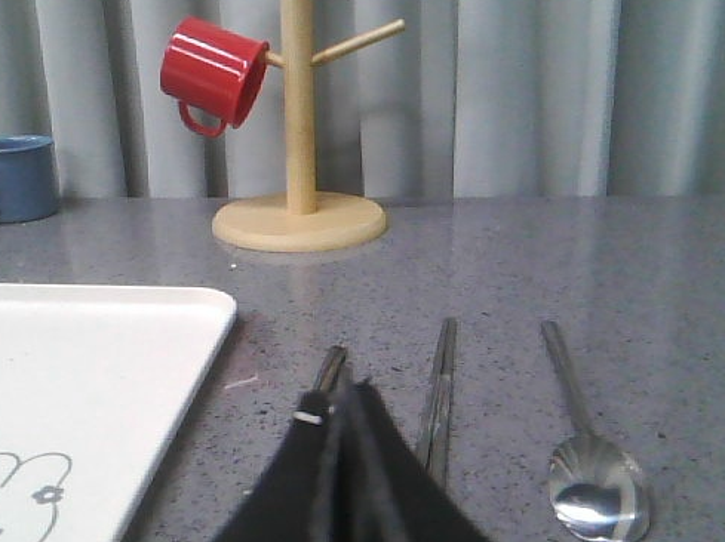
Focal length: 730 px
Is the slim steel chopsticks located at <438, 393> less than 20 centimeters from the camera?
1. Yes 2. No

2

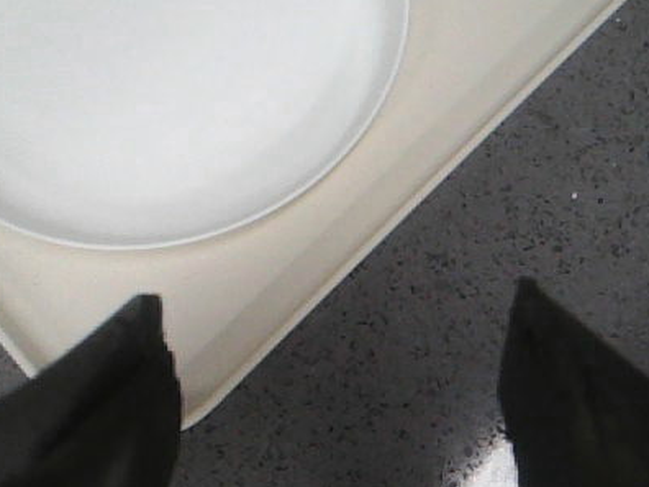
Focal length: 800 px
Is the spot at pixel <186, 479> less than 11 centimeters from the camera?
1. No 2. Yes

1

